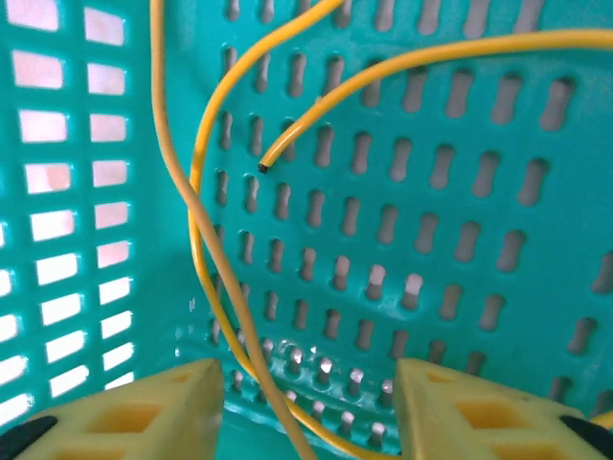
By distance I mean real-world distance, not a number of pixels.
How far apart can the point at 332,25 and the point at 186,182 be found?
48mm

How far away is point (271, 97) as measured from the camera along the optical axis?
3.48 inches

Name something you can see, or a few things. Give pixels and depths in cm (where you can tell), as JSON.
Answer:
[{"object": "yellow cable", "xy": [210, 288]}, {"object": "teal basket", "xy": [498, 240], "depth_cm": 8.0}]

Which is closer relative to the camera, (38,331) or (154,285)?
(38,331)

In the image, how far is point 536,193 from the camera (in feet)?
0.248

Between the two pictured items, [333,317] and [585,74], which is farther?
[333,317]

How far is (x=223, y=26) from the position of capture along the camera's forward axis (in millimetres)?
88

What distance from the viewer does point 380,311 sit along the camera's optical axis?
0.094 metres

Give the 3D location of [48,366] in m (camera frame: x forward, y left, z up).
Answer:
(0.090, 0.063, -0.032)

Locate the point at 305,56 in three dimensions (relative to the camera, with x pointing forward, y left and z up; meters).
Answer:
(0.084, 0.000, 0.040)

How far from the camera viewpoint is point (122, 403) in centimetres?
7.1

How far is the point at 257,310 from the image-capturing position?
0.107m

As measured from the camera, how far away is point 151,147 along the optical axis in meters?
0.096

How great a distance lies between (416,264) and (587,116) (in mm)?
43

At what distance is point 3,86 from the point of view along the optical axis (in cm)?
6.8

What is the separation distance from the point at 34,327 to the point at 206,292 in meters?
0.040

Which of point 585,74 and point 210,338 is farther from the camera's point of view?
point 210,338
